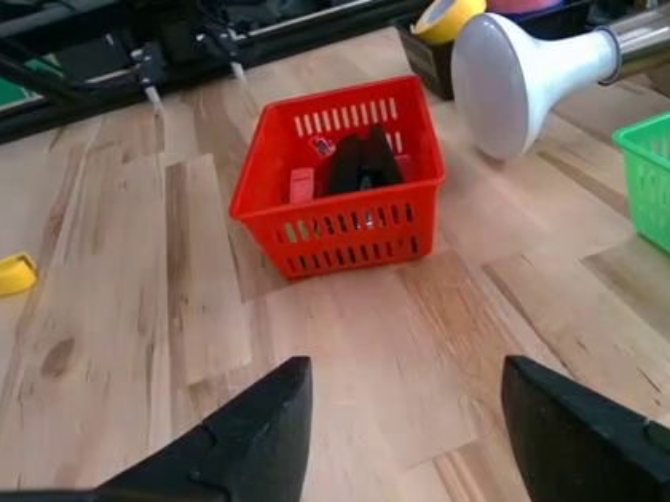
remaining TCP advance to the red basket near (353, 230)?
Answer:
18 centimetres
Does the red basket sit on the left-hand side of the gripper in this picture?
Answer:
yes
